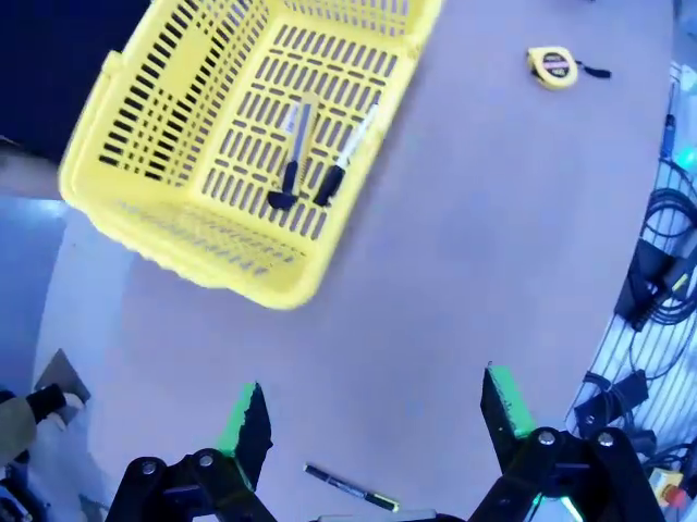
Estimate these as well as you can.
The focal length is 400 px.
Work out whether the surface at (34, 390) or the utility knife at (291, 176) is the more distant one. surface at (34, 390)
Which one's further back, the basket at (207, 255) or the pen at (349, 487)? pen
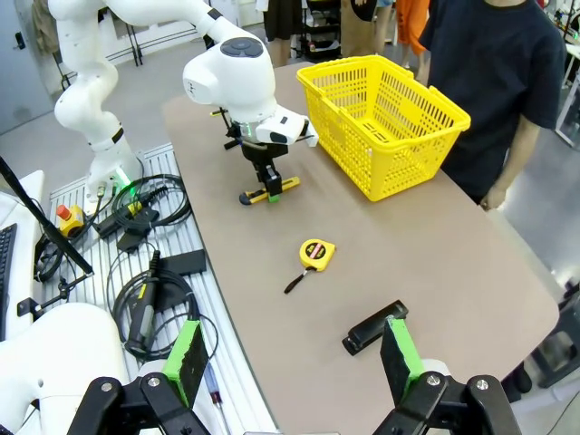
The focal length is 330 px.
Work out whether the yellow tape measure at (315, 254) or the yellow-and-black utility knife at (257, 197) is the more distant one. yellow-and-black utility knife
Which one's further back, the black stapler at (374, 329) or the surface at (294, 43)? surface at (294, 43)
